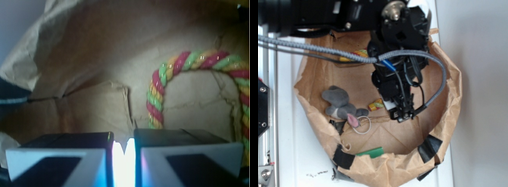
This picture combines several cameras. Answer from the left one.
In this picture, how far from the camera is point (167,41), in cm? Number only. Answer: 14
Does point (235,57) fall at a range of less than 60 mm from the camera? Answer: No
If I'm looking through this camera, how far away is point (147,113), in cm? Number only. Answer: 15
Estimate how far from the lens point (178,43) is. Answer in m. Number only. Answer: 0.14
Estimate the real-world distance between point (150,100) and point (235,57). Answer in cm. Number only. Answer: 9
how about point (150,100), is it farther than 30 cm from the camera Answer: No
